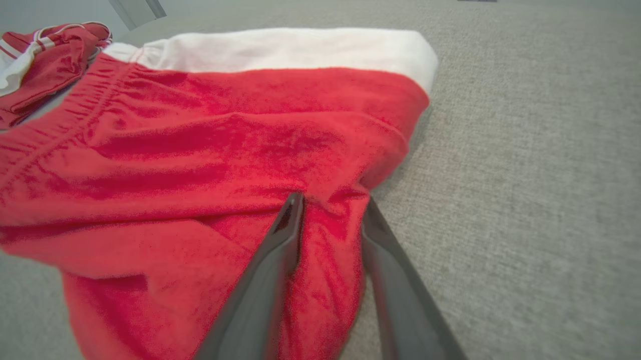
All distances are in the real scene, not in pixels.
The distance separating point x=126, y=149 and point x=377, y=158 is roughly 11 cm.
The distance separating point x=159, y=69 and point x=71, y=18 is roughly 96 cm.
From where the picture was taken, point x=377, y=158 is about 10 cm away.
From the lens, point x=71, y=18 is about 68 cm away.
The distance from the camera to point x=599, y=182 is 9 cm.
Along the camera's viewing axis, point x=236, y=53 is 12 cm out.
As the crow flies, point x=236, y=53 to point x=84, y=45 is 28 cm.
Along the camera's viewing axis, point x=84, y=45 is 27 cm out.
